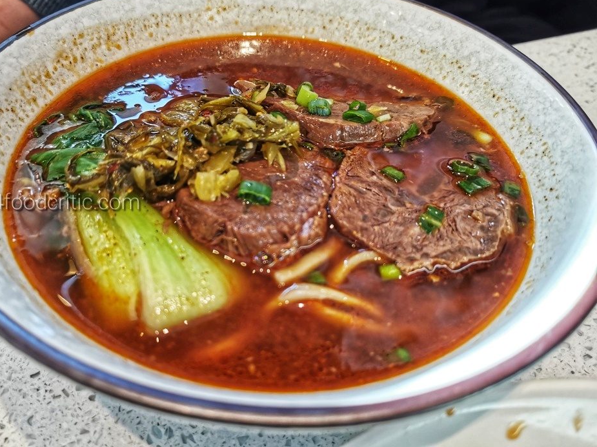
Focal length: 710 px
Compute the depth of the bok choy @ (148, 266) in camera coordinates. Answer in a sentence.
From the lens, the bok choy @ (148, 266) is about 232 millimetres away.

